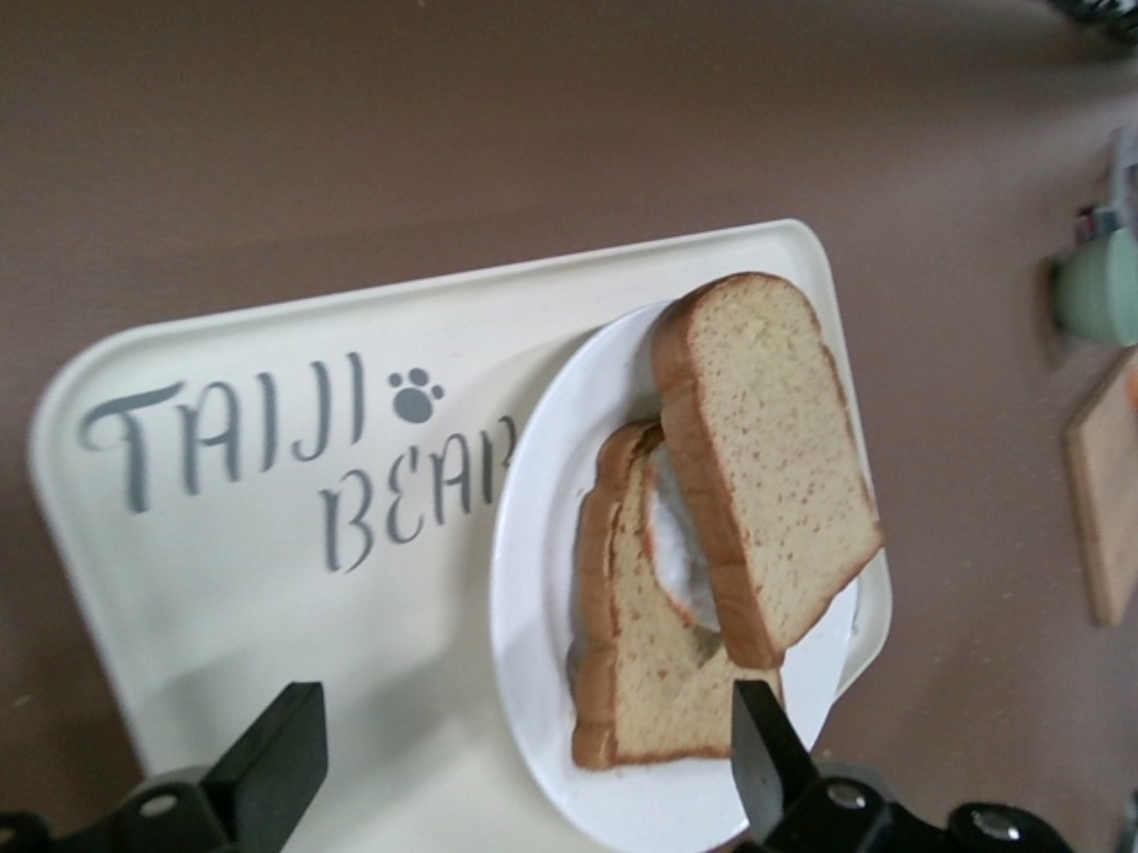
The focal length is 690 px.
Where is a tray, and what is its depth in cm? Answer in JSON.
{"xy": [267, 480], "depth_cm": 20.5}
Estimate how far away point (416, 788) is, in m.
0.23
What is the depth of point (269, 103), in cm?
21.4
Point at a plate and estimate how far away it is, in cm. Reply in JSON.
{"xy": [678, 807], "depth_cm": 28.2}
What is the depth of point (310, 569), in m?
0.21
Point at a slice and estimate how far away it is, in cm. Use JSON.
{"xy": [756, 413], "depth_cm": 26.5}
